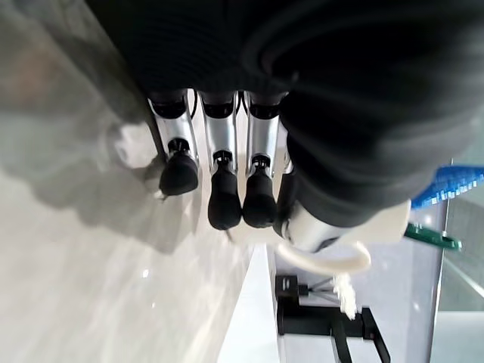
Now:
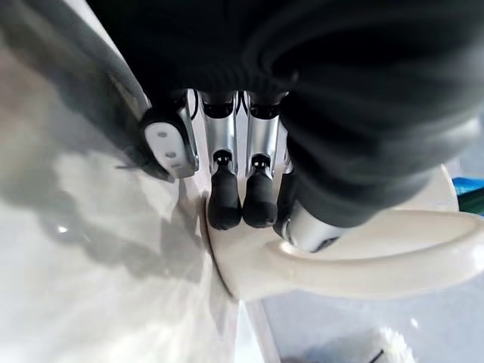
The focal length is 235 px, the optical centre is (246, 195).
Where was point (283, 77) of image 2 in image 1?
on the gripper
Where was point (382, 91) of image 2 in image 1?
on the gripper
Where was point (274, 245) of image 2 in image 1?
hidden
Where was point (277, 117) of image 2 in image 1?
on the gripper
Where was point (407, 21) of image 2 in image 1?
on the gripper
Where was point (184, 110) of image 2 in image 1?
on the gripper
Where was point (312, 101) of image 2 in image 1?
on the gripper
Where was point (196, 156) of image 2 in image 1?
on the gripper
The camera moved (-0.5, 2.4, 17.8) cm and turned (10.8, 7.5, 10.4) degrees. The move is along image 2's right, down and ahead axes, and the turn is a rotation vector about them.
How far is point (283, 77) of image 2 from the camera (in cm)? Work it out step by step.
In image 1: it moves with the camera, so can't triangulate
Estimated depth: about 5.9 cm
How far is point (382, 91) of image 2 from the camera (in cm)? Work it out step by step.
In image 1: it moves with the camera, so can't triangulate
Estimated depth: about 4.6 cm
